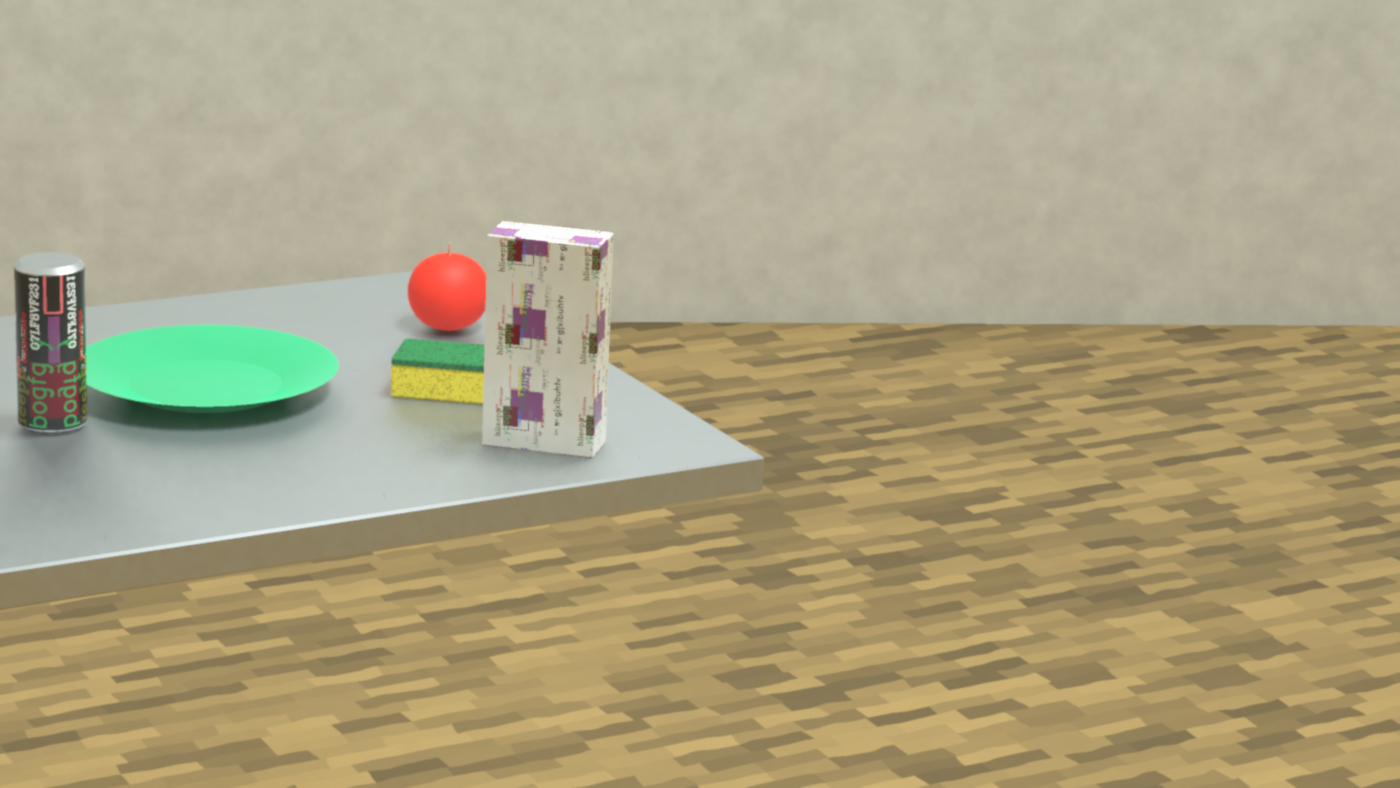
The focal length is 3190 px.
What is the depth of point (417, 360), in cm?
257.5
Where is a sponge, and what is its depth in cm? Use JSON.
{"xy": [438, 371], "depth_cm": 257.5}
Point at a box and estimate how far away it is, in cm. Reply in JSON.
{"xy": [547, 339], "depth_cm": 244.8}
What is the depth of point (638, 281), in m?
5.242
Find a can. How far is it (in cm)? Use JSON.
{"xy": [50, 343], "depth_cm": 243.7}
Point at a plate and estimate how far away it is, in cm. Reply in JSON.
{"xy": [207, 367], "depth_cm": 262.6}
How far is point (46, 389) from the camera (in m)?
2.448
